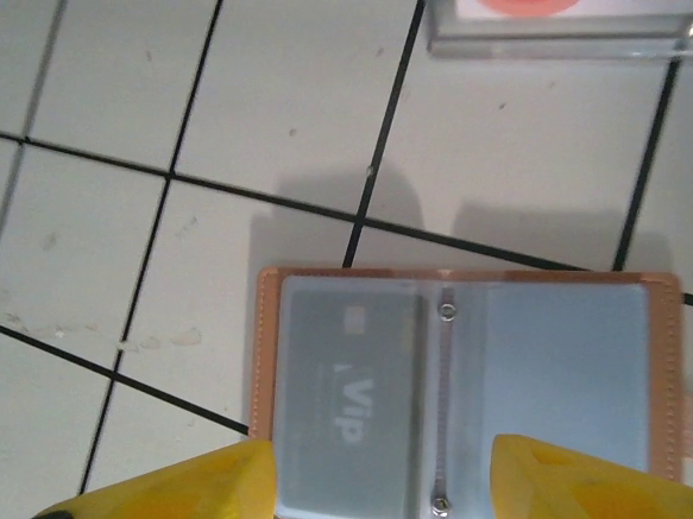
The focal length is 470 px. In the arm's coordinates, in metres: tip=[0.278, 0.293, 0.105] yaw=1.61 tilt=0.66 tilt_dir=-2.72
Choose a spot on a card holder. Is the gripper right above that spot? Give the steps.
Card holder: pixel (392, 373)
Where the gripper would land: (443, 412)
Offset right in the image ≈ -0.018 m
Offset up in the image ≈ 0.014 m
Image right, in the arm's axes = (cos(yaw), sin(yaw)) = (cos(1.61), sin(1.61)) = (-0.039, 0.999)
Image up, in the arm's axes = (-sin(yaw), cos(yaw)) = (-0.999, -0.039)
Move = offset right × image right + offset up × image up = -0.018 × (-0.039, 0.999) + 0.014 × (-0.999, -0.039) = (-0.013, -0.019) m
New position = tip + move = (0.278, 0.293) + (-0.013, -0.019) = (0.265, 0.274) m
Distance to move = √((-0.013)² + (-0.019)²) = 0.023 m
Lined up (within 0.02 m)? 0.023 ≥ 0.02, so no
